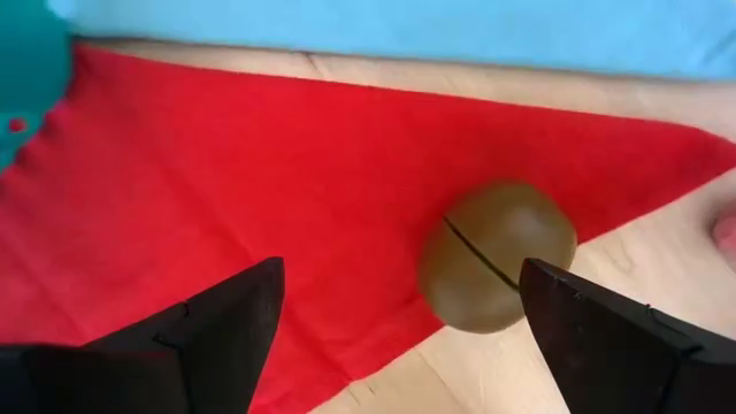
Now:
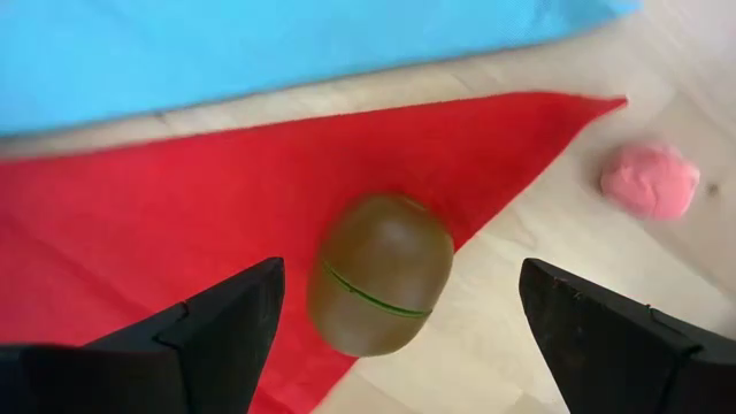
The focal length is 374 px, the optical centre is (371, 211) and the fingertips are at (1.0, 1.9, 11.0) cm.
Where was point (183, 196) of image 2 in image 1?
[312, 138]
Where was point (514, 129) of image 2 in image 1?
[652, 156]
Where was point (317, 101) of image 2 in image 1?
[467, 83]
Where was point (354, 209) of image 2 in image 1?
[495, 190]
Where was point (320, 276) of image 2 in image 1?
[439, 243]
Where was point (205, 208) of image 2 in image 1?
[331, 156]
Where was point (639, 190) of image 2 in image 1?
out of view
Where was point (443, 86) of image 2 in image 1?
[594, 99]
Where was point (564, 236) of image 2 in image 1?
[661, 270]
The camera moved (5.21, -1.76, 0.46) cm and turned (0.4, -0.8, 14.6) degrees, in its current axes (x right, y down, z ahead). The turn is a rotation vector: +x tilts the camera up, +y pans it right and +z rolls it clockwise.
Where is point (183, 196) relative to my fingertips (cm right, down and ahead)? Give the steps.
In image 1: (312, 138)
Lens distortion: small
Corrected for the turn = (312, 138) rotated by (-0.4, 0.8, -14.6) degrees = (301, 157)
Disparity in x = 301 − 183 = 118 px
Pixels from centre = 301 − 371 = -70 px
Depth = (focal length × move right − pixels from centre × move ahead) ÷ disparity = (374 × 5.21 − (-70) × 0.46) ÷ 118 = (1948.54 − (-32.2)) ÷ 118 = 1980.74 ÷ 118 = 16.8 cm
Right of the camera = (x − centre x) × depth ÷ focal length = (183 − 371) × 16.8 ÷ 374 = -8.4 cm
Down from the camera = (y − centre y) × depth ÷ focal length = (196 − 211) × 16.8 ÷ 374 = -0.7 cm
From the fingertips = (right, down, depth) − fingertips = (-8.4, -0.7, 16.8) − (1.0, 1.9, 11.0) = (-9.4, -2.6, 5.8) cm
Would closing now pinch that exact spot? no
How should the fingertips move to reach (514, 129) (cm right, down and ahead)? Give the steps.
In image 1: (652, 156)
Lens distortion: small
Corrected for the turn = (652, 156) rotated by (-0.4, 0.8, -14.6) degrees = (637, 88)
Disparity in x = 637 − 514 = 123 px
Pixels from centre = 637 − 371 = 266 px
Depth = (focal length × move right − pixels from centre × move ahead) ÷ disparity = (374 × 5.21 − 266 × 0.46) ÷ 123 = (1948.54 − 122.36) ÷ 123 = 1826.18 ÷ 123 = 14.8 cm
Right of the camera = (x − centre x) × depth ÷ focal length = (514 − 371) × 14.8 ÷ 374 = 5.7 cm
Down from the camera = (y − centre y) × depth ÷ focal length = (129 − 211) × 14.8 ÷ 374 = -3.2 cm
From the fingertips = (right, down, depth) − fingertips = (5.7, -3.2, 14.8) − (1.0, 1.9, 11.0) = (4.7, -5.1, 3.8) cm
Would closing now pinch that exact spot? no
